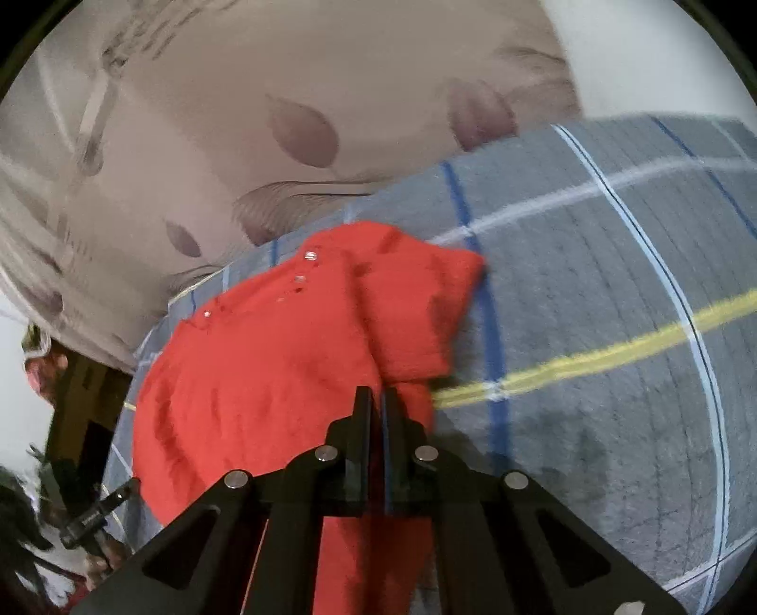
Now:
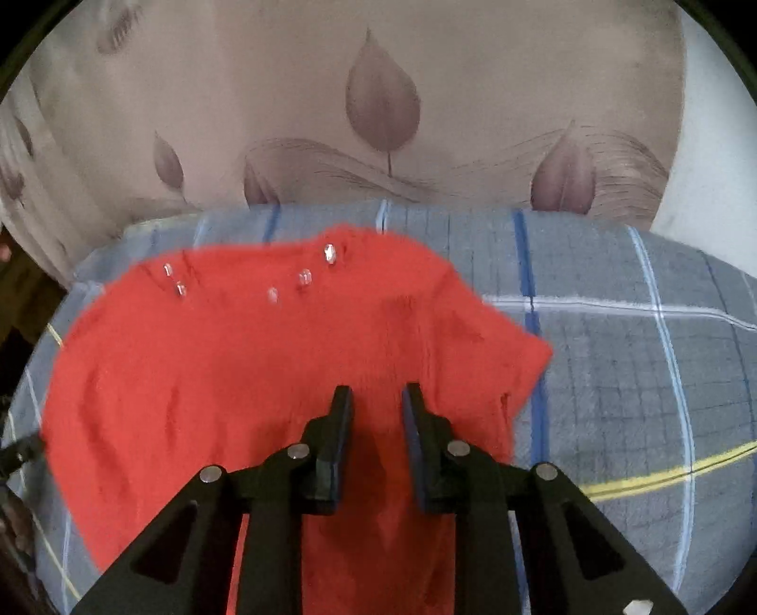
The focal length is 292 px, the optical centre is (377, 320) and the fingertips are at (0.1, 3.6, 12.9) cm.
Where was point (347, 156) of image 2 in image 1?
[304, 182]
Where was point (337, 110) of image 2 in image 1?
[279, 152]
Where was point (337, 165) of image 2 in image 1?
[302, 191]
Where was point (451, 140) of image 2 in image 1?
[369, 133]
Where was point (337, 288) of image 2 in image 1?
[319, 277]
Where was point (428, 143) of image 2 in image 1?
[354, 144]
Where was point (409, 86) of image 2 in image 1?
[314, 112]
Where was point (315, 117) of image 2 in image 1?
[268, 163]
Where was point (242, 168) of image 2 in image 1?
[240, 222]
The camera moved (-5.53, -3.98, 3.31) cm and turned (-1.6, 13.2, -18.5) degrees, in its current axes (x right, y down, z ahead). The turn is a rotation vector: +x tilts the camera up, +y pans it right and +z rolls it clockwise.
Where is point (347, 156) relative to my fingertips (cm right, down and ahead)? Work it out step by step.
Match in image 1: (304, 182)
Lens distortion: noticeable, but triangulation still works here
Without the rotation = (304, 182) rotated by (1.6, -13.2, 18.5) degrees = (282, 133)
Shift in x = 282 - 347 = -65 px
Pixels from centre = 282 - 377 = -95 px
Depth = (focal length * move right - pixels from centre * move ahead) / shift = (292 * (-5.53) - (-95) * 3.31) / (-65) = (-1614.76 - (-314.45)) / (-65) = -1300.31 / (-65) = 20.0 cm
Right of the camera ~ -2.3 cm
Down from the camera ~ -12.8 cm
From the fingertips = (right, down, depth) - fingertips = (-2.3, -12.8, 20.0) - (0.1, 3.6, 12.9) = (-2.4, -16.4, 7.1) cm
Would closing now pinch that exact spot? no
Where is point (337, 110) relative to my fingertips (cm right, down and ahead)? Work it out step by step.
Match in image 1: (279, 152)
Lens distortion: noticeable, but triangulation still works here
Without the rotation = (279, 152) rotated by (1.6, -13.2, 18.5) degrees = (265, 89)
Shift in x = 265 - 337 = -72 px
Pixels from centre = 265 - 377 = -112 px
Depth = (focal length * move right - pixels from centre * move ahead) / shift = (292 * (-5.53) - (-112) * 3.31) / (-72) = (-1614.76 - (-370.72)) / (-72) = -1244.04 / (-72) = 17.3 cm
Right of the camera ~ -2.9 cm
Down from the camera ~ -15.5 cm
From the fingertips = (right, down, depth) - fingertips = (-2.9, -15.5, 17.3) - (0.1, 3.6, 12.9) = (-3.0, -19.1, 4.4) cm
Would closing now pinch that exact spot? no
